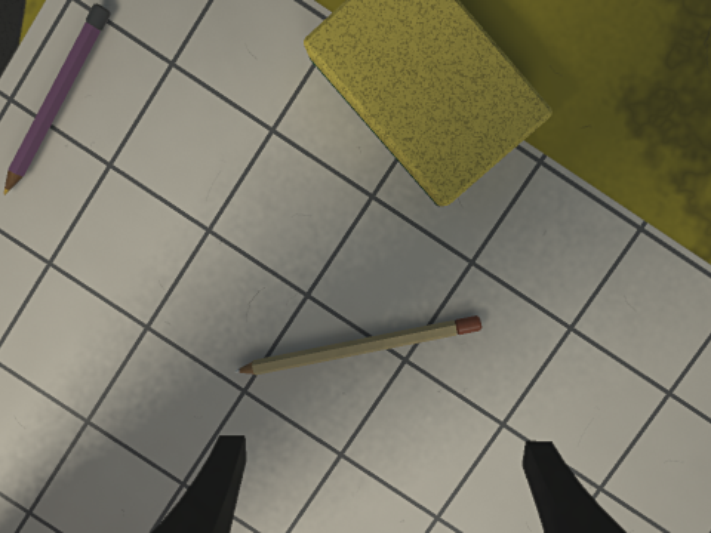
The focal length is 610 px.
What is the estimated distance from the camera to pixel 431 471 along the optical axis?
0.967 ft

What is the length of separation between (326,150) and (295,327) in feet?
0.281

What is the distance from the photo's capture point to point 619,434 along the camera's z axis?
29.0 cm

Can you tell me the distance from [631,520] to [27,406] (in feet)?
0.983

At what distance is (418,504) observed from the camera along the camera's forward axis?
29.6 centimetres

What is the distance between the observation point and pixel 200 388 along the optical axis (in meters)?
0.296

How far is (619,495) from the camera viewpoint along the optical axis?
0.292 meters

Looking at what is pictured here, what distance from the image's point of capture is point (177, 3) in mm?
283

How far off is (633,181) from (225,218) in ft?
0.628

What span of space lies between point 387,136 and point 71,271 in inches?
6.50

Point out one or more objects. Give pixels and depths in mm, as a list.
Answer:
- pencil [363, 345]: 284 mm
- sponge [428, 88]: 256 mm

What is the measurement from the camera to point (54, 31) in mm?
286

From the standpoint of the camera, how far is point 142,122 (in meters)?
0.288

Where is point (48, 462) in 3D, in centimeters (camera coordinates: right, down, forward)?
(-15.2, 9.7, 30.2)

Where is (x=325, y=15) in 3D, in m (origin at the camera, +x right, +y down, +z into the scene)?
(-0.014, -0.116, 0.281)
